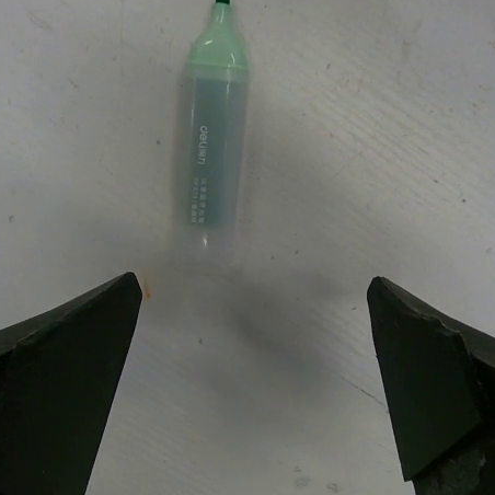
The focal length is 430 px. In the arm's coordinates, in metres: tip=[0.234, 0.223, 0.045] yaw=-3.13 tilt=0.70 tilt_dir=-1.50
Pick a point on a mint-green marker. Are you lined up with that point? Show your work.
Mint-green marker: at (218, 62)
Going straight down, the gripper lands at: (259, 264)
Offset right in the picture ≈ -0.013 m
Offset up in the picture ≈ 0.077 m
Picture right, in the arm's axes = (cos(yaw), sin(yaw)) = (cos(-3.13), sin(-3.13)) = (-1.000, -0.012)
Picture up, in the arm's axes = (-sin(yaw), cos(yaw)) = (0.012, -1.000)
Move = offset right · picture right + offset up · picture up = -0.013 · (-1.000, -0.012) + 0.077 · (0.012, -1.000) = (0.014, -0.077) m
Target = tip + move = (0.234, 0.223) + (0.014, -0.077) = (0.248, 0.146) m
Distance to move = √(0.014² + (-0.077)²) = 0.078 m
Lined up (within 0.02 m)? 0.078 ≥ 0.02, so no
